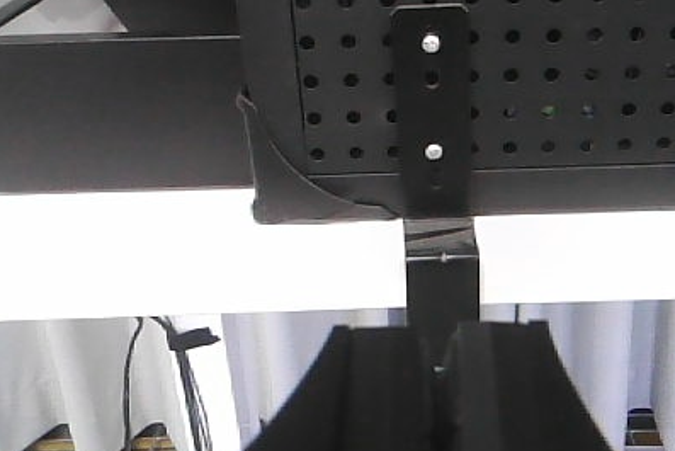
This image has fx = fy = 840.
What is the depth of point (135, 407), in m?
1.336
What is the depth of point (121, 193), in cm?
39.1
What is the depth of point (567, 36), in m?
0.326
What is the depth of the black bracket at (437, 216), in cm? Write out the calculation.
Physical size ≈ 13.8 cm
Endpoints: (429, 7), (443, 349)
Apparent size = √((443 − 429)² + (349 − 7)²) = 342 px
Distance from the camera = focal length × physical size ÷ apparent size = 840 × 13.8 ÷ 342 = 33.9 cm
